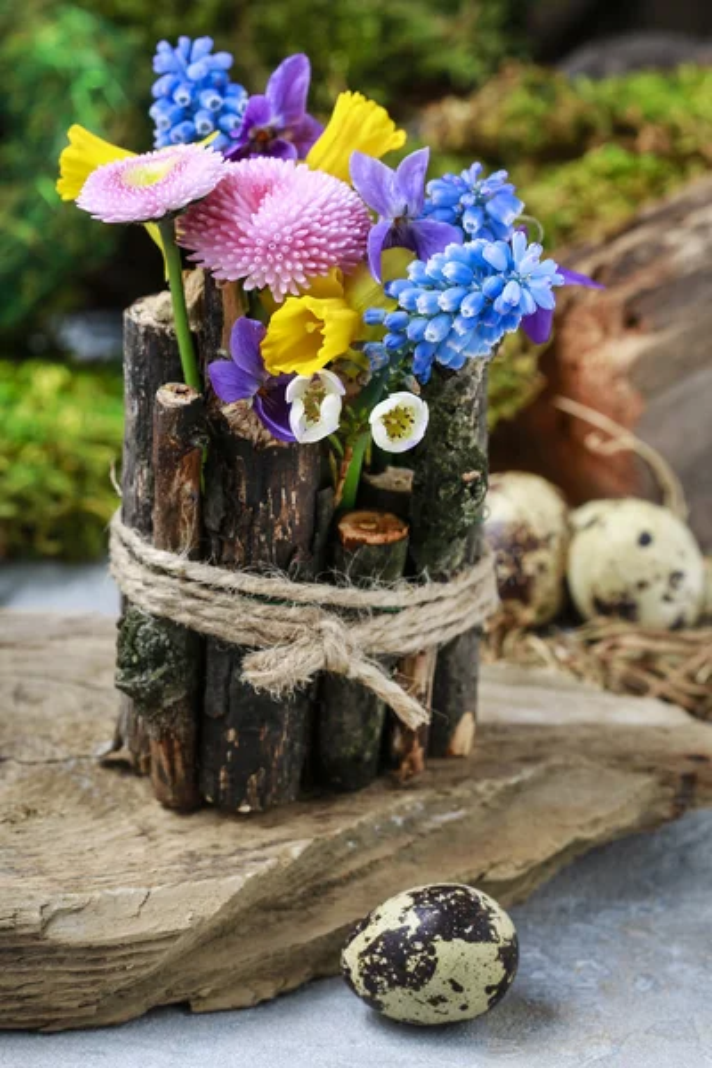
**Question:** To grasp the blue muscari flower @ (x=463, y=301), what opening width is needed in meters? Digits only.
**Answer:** 0.021

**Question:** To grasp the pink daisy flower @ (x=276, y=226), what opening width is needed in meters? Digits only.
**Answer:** 0.036

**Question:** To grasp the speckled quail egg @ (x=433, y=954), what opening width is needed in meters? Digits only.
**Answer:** 0.026

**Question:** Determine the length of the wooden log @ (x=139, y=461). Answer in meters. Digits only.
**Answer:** 0.094

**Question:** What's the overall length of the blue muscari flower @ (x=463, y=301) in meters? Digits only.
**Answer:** 0.038

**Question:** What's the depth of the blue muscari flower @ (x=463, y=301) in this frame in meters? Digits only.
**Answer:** 0.381

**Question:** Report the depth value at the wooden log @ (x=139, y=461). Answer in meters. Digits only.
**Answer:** 0.429

